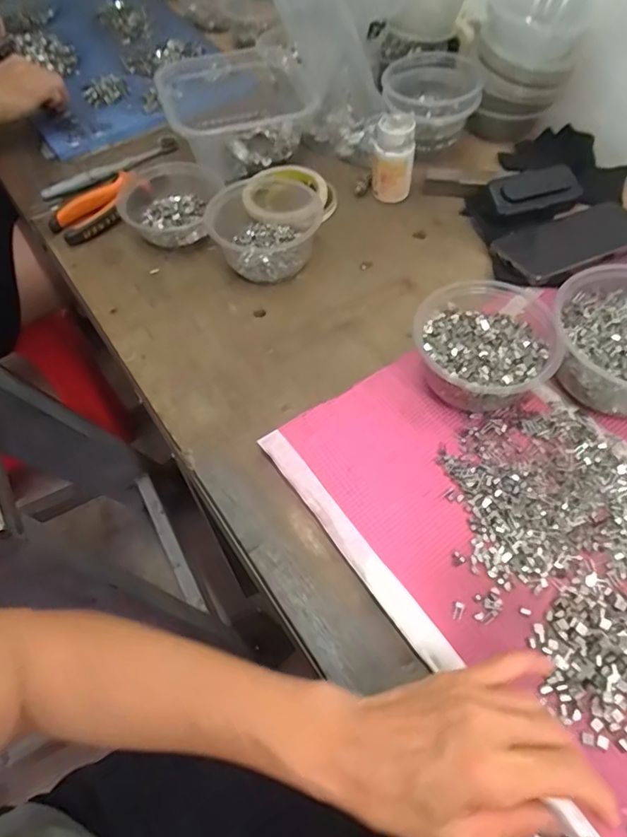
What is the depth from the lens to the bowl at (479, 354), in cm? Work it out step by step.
Edges: (415, 346), (563, 346)
Actual size across the view ≈ 12.5 cm
Size in pixels = 563 - 415 = 148 px
Focal length ≈ 550 px
Distance from the camera = focal length × actual size / size in pixels = 550 × 12.5 / 148 = 46.5 cm
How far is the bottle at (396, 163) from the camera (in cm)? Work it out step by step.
Edges: (396, 112), (391, 204)
Actual size across the view ≈ 10.3 cm
Size in pixels = √((396 - 391)² + (204 - 112)²) = 92 px
Distance from the camera = focal length × actual size / size in pixels = 550 × 10.3 / 92 = 61.6 cm
